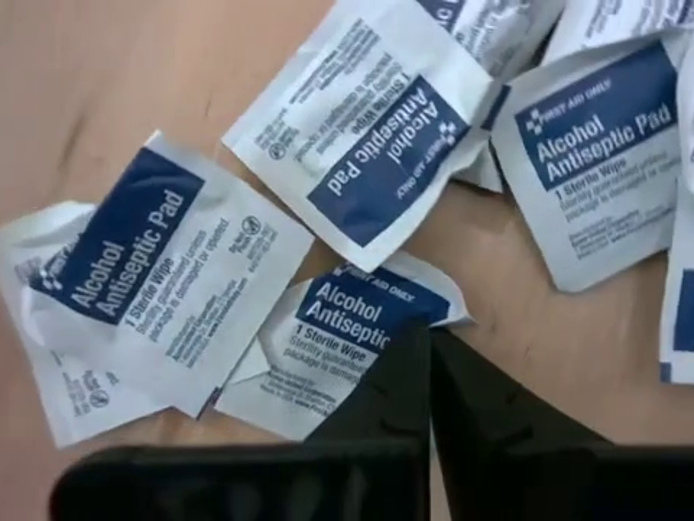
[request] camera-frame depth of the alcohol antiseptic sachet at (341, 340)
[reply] about 8.9cm
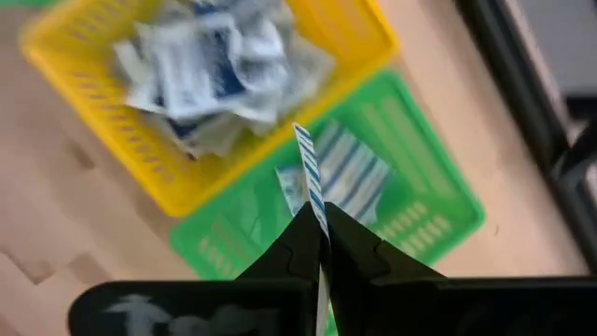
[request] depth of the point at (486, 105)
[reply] about 23.1cm
